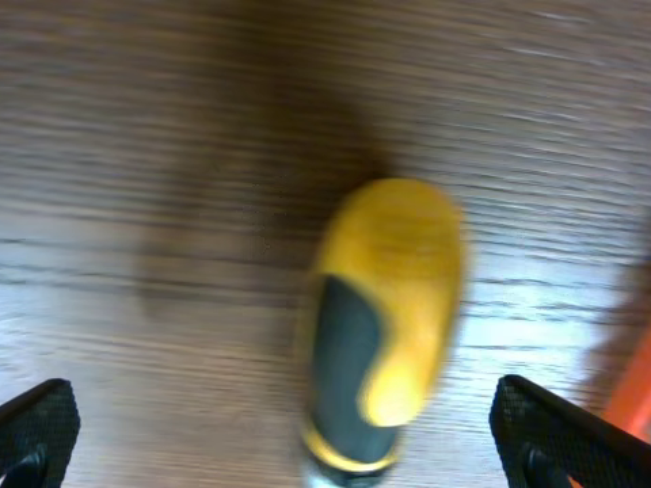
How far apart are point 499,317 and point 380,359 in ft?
0.17

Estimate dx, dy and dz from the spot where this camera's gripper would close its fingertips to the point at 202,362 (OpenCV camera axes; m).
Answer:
(-0.024, -0.002, 0.020)

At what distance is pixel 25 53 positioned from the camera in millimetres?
78

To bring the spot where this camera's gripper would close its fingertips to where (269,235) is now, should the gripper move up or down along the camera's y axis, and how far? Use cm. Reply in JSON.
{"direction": "up", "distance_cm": 3.6}

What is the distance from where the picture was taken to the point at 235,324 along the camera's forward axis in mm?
111

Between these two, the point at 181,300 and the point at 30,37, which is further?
the point at 181,300

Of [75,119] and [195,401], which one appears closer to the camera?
[75,119]

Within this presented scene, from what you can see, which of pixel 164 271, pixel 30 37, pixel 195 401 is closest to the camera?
pixel 30 37

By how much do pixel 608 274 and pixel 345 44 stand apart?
86mm

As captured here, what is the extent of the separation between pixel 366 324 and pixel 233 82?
52mm

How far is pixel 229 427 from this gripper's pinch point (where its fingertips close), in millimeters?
43

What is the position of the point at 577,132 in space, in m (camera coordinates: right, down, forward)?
(0.052, -0.023, 0.097)

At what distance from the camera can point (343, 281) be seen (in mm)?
77

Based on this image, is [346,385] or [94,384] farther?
[94,384]

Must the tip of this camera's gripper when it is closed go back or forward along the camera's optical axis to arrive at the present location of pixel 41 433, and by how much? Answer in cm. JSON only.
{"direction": "back", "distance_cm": 1.7}

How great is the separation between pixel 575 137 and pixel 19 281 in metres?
0.13

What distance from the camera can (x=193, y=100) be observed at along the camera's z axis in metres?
0.09

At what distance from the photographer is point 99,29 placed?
0.254ft

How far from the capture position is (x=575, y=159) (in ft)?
0.33

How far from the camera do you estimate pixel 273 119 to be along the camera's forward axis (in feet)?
0.29

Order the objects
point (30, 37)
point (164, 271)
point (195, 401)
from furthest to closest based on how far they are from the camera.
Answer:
point (195, 401) > point (164, 271) > point (30, 37)

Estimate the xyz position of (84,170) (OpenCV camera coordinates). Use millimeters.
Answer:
(-51, -16, 89)

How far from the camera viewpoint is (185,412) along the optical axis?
0.12 meters

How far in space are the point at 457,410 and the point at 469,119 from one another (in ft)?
0.28

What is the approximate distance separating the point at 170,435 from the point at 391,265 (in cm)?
9.4

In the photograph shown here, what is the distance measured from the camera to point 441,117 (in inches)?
3.63

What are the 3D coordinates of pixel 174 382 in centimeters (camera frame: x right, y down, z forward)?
(-4.2, 3.8, 11.7)
